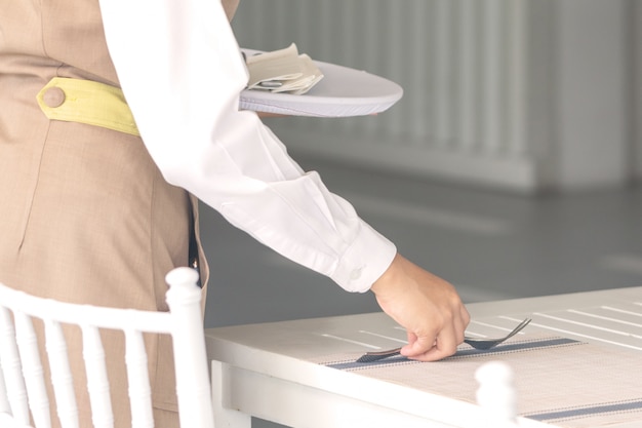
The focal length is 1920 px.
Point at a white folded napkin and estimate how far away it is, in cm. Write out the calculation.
Position in the image: (283, 71)
Opposite edges: (248, 70), (322, 73)
Apparent span = √((322 - 248)² + (73 - 70)²) = 74 px
Real span ≈ 9.1 cm
Depth = focal length × real span / apparent span = 1920 × 9.1 / 74 = 236.1 cm
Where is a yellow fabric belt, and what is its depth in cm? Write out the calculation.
Position in the image: (86, 104)
Opposite edges: (38, 92), (132, 116)
Apparent span = √((132 - 38)² + (116 - 92)²) = 97 px
Real span ≈ 11.1 cm
Depth = focal length × real span / apparent span = 1920 × 11.1 / 97 = 219.7 cm
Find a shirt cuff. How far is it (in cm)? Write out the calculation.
Position in the image: (364, 261)
Opposite edges: (344, 288), (382, 235)
Apparent span = √((382 - 344)² + (288 - 235)²) = 65 px
Real span ≈ 7.3 cm
Depth = focal length × real span / apparent span = 1920 × 7.3 / 65 = 215.6 cm
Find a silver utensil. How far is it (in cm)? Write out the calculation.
Position in the image: (468, 341)
Opposite edges: (357, 359), (527, 324)
Apparent span = √((527 - 357)² + (359 - 324)²) = 174 px
Real span ≈ 20.6 cm
Depth = focal length × real span / apparent span = 1920 × 20.6 / 174 = 227.3 cm
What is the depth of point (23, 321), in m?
1.963
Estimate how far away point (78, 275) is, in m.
2.155
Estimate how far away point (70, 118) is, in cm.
218.4
